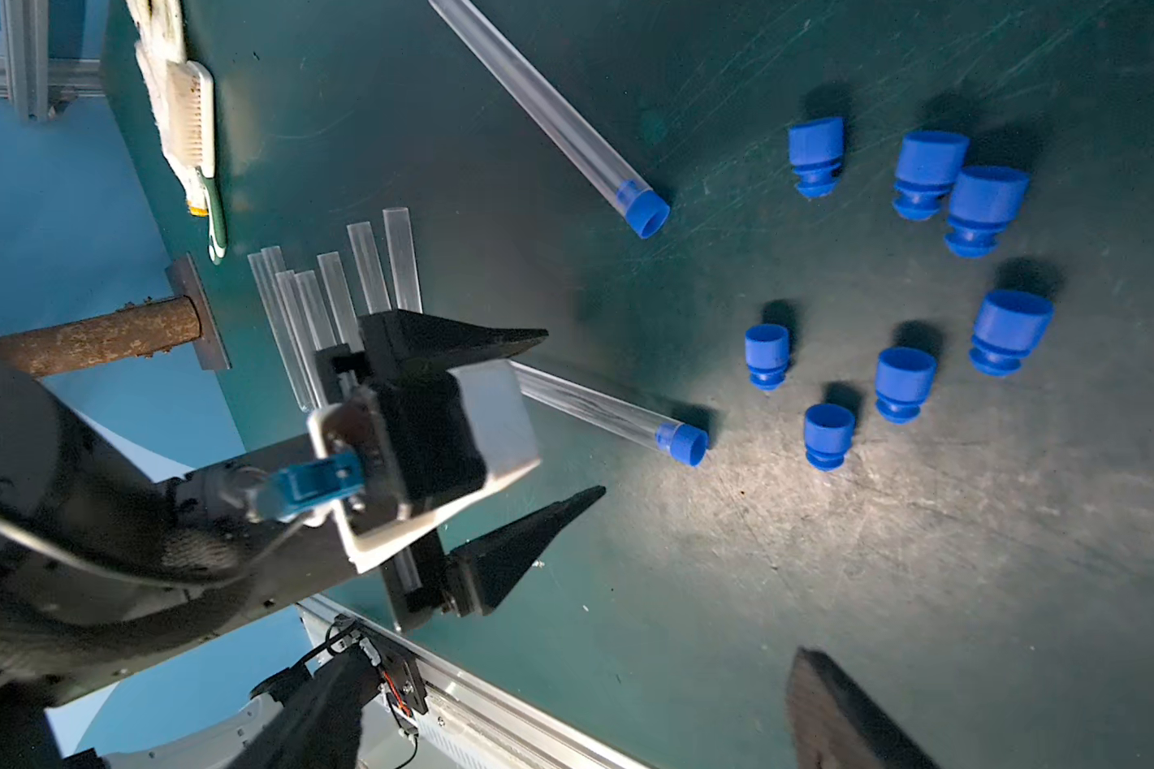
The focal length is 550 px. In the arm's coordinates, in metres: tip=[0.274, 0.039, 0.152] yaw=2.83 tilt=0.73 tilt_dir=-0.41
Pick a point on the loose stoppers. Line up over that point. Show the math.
Loose stoppers: pixel (905, 383)
Spot straight below the gripper: (831, 417)
Error right in the picture ≈ 0.019 m
Error up in the picture ≈ 0.019 m
Picture right, in the arm's axes = (cos(yaw), sin(yaw)) = (cos(2.83), sin(2.83)) = (-0.952, 0.307)
Picture up, in the arm's axes = (-sin(yaw), cos(yaw)) = (-0.307, -0.952)
Move = error right × picture right + error up × picture up = 0.019 × (-0.952, 0.307) + 0.019 × (-0.307, -0.952) = (-0.024, -0.012) m
Goal = tip + move = (0.274, 0.039) + (-0.024, -0.012) = (0.250, 0.027) m
Distance to move = √((-0.024)² + (-0.012)²) = 0.027 m
Lined up before moving (within 0.02 m)? 0.027 ≥ 0.02, so no
